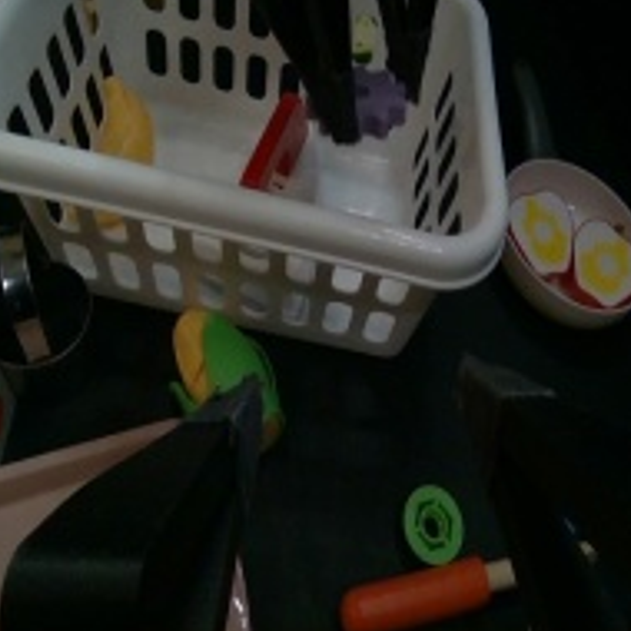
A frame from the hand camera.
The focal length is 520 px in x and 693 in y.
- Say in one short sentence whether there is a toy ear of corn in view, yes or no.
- Yes, a toy ear of corn lies on the dark surface.
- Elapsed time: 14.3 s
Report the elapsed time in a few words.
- 14.3 seconds
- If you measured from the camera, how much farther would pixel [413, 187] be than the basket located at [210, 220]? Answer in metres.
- 0.164 m
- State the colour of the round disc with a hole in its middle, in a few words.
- Bright green
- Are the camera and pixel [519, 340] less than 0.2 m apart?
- No
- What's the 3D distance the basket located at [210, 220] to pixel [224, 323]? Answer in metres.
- 0.081 m
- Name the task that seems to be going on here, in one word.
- Tidying
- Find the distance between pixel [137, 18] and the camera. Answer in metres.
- 0.420 m
